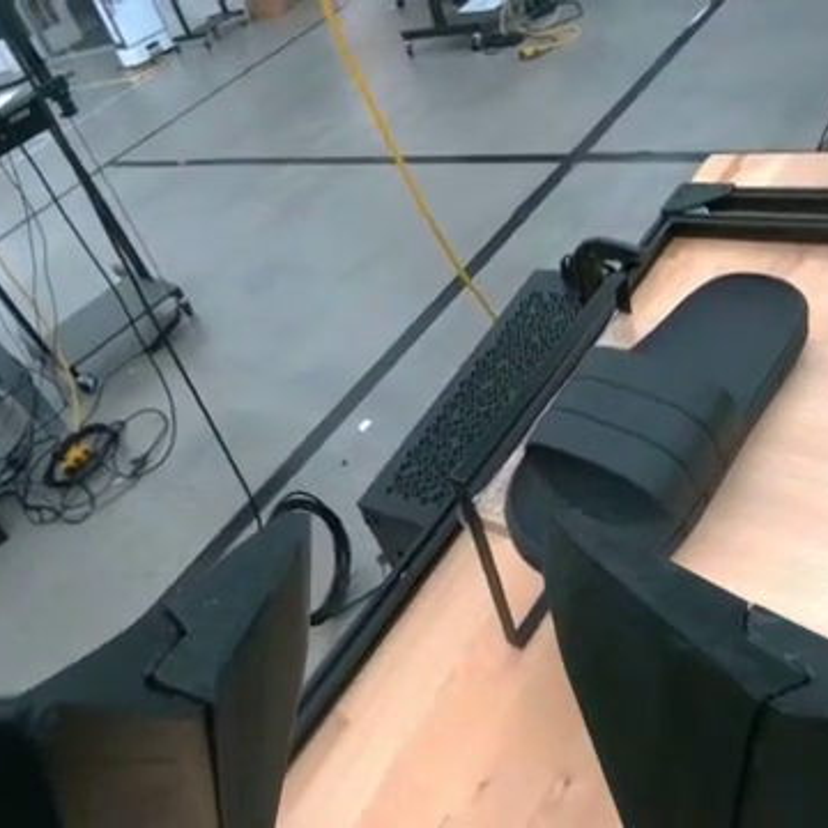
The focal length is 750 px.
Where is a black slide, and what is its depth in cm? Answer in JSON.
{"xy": [649, 417], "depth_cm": 36.4}
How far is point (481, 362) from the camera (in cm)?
123.4
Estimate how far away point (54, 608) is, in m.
1.989
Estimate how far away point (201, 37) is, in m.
5.921
